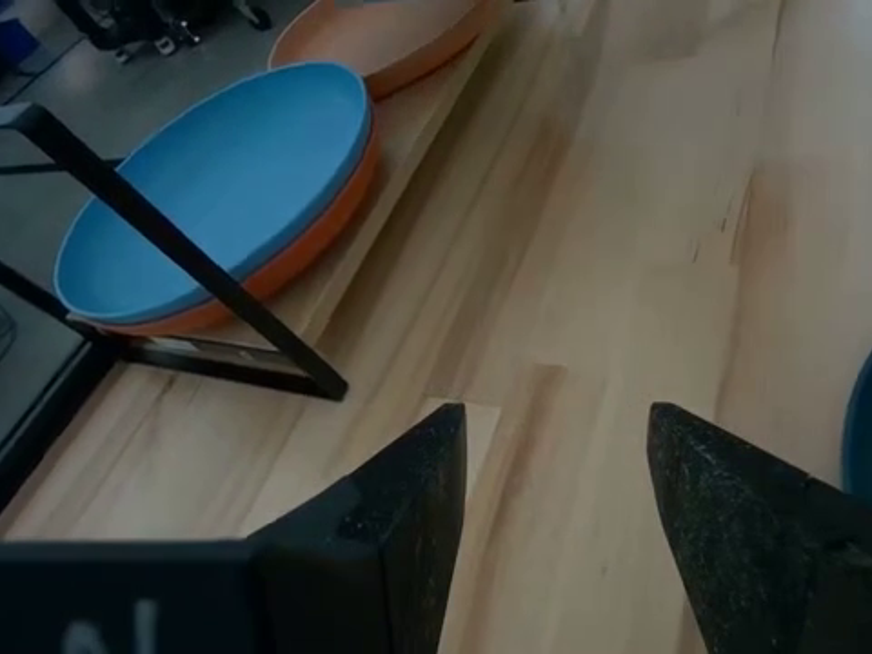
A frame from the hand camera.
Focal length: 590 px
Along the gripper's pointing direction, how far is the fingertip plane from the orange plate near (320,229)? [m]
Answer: 0.188 m
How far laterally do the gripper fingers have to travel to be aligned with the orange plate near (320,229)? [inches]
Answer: 4.1 in left
